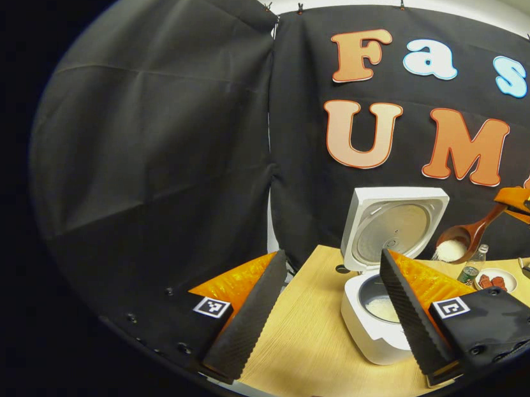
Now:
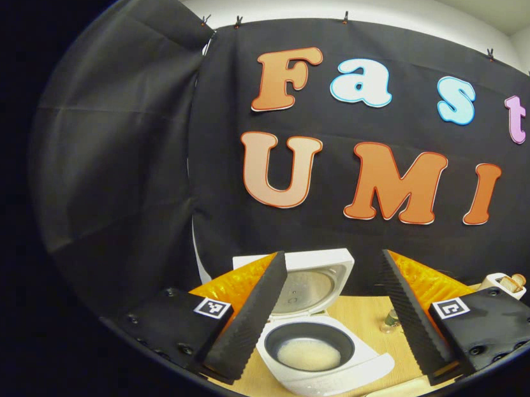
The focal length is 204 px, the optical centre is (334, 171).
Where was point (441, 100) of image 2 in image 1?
[498, 75]
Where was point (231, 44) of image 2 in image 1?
[300, 27]
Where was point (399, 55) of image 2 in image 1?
[456, 37]
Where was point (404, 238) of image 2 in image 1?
[473, 199]
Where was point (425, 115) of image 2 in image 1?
[487, 88]
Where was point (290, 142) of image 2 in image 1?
[373, 108]
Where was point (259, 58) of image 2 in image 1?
[333, 38]
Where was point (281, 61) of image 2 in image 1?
[354, 40]
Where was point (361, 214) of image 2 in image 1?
[437, 173]
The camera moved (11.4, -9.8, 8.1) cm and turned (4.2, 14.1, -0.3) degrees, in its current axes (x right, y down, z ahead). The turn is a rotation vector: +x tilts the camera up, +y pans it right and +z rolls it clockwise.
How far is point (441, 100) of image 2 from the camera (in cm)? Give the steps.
In image 1: (498, 75)
Lens distortion: too large to triangulate
Depth: about 64.4 cm
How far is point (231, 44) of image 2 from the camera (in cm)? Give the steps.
In image 1: (300, 27)
Lens distortion: too large to triangulate
Depth: about 64.4 cm
